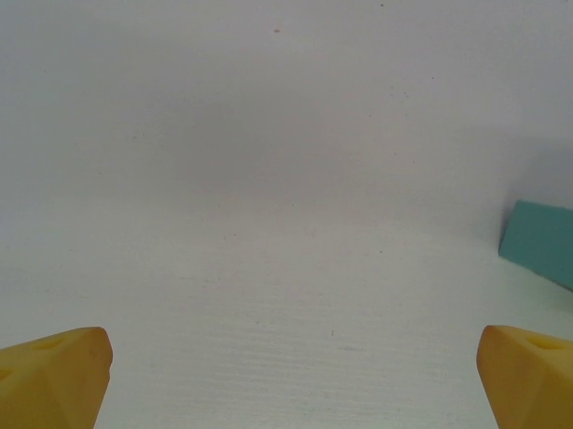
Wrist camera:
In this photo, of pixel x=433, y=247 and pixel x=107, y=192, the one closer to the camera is pixel x=107, y=192.
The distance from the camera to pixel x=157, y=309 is 20.9 cm.
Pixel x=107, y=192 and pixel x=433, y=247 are 21.2 cm apart.
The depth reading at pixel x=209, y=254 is 22.0 cm.
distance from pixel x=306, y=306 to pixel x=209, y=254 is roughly 6.8 cm
